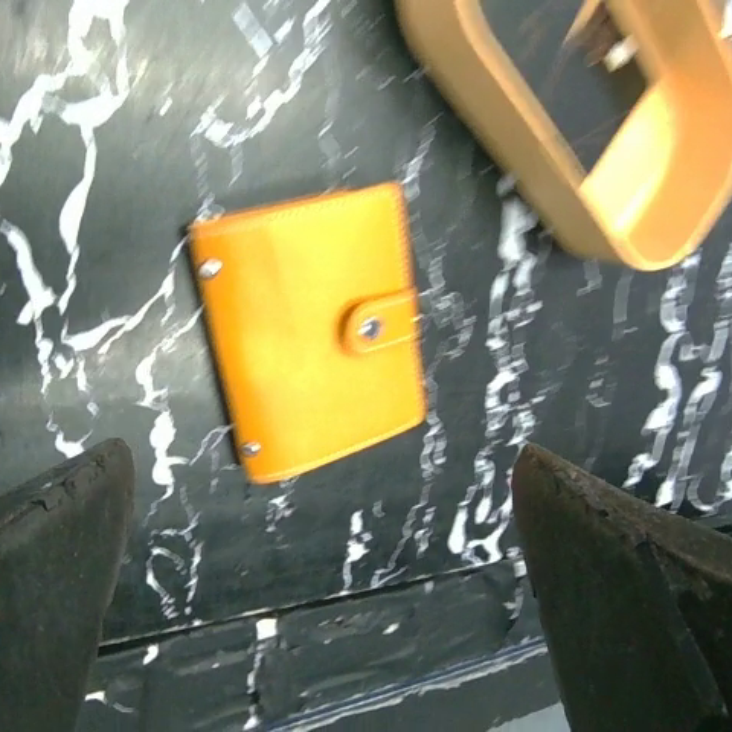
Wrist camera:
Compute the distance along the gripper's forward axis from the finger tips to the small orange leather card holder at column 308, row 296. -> 3.8 inches from the fingertips.
